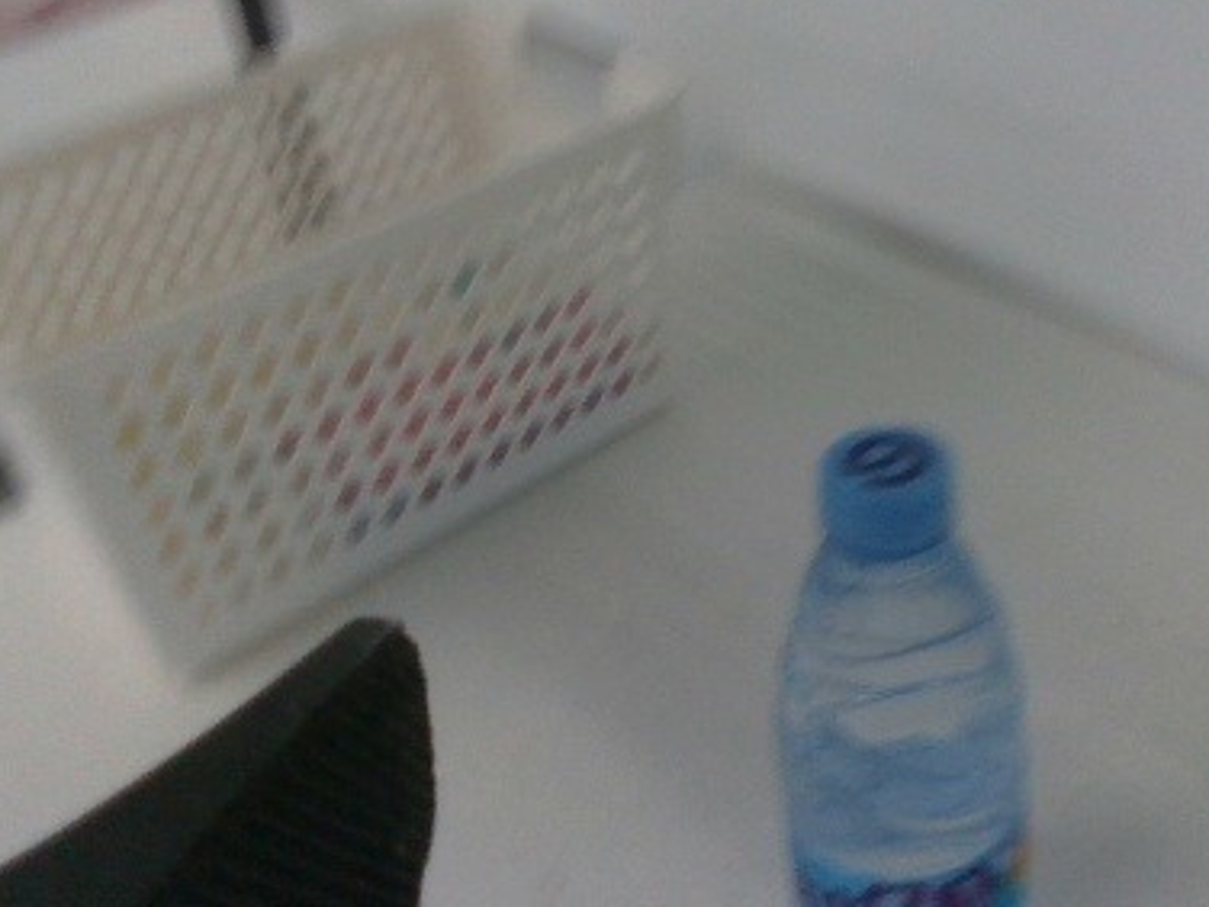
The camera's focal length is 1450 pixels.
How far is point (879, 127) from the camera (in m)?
0.737
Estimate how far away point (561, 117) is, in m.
0.662
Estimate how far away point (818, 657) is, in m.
0.348
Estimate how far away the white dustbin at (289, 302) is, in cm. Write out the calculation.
True size ≈ 26.4 cm
Endpoints: (46, 446), (666, 80)
Size in pixels = √((666 - 46)² + (446 - 80)²) = 720 px
Distance from the camera = focal length · true size / size in pixels = 1450 · 26.4 / 720 = 53.2 cm
